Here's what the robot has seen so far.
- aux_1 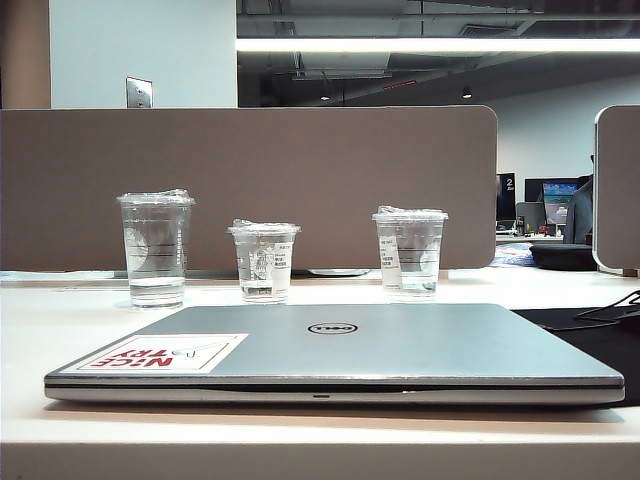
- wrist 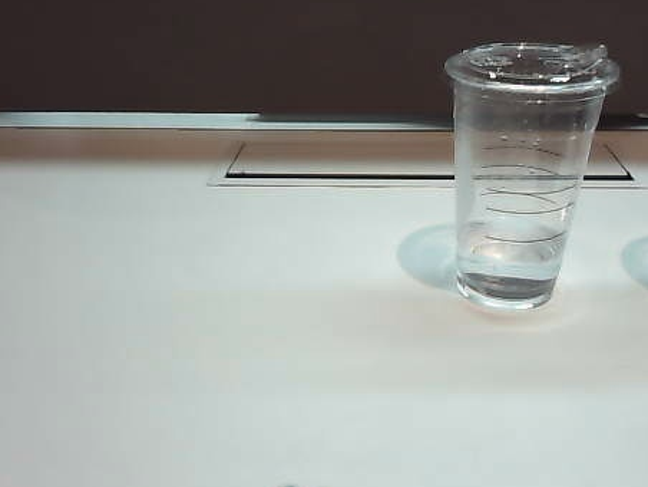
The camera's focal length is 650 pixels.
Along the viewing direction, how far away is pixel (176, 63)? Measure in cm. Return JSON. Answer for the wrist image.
{"result_cm": 69.0}

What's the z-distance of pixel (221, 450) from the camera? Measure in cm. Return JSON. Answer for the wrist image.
{"result_cm": 31.8}

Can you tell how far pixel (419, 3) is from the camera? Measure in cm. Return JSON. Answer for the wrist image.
{"result_cm": 62.7}

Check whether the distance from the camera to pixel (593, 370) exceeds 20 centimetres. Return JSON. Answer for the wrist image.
{"result": true}

